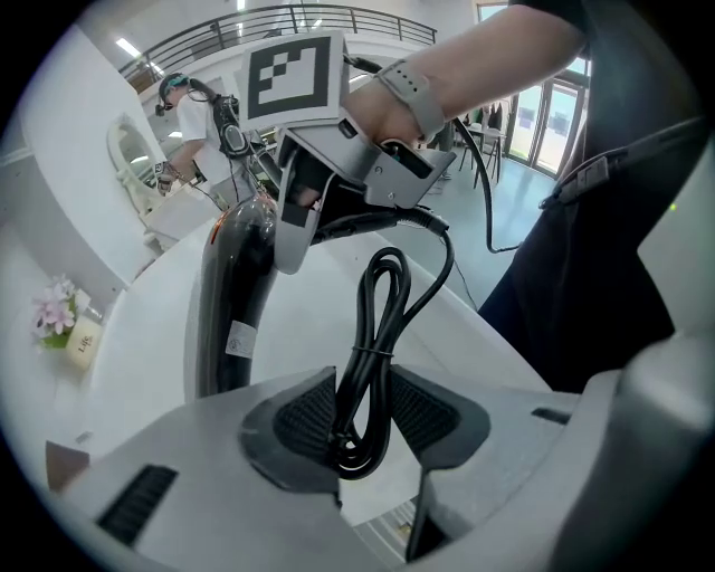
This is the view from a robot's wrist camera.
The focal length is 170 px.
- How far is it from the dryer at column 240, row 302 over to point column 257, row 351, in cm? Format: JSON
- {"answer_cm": 16.7}
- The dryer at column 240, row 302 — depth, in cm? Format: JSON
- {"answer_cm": 12.7}
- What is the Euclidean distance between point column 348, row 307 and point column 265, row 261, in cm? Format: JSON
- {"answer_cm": 16.0}
